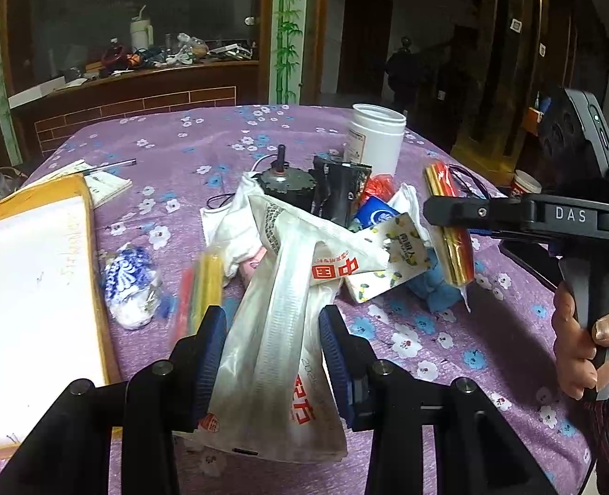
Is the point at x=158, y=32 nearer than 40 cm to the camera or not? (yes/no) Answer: no
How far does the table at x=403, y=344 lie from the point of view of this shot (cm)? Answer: Somewhere near 21.8 cm.
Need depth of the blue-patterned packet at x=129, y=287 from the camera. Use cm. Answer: 19.6 cm.
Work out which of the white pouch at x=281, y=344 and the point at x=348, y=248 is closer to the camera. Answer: The white pouch at x=281, y=344.
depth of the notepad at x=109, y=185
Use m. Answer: I'd say 0.340 m.
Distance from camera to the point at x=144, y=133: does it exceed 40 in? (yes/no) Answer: no
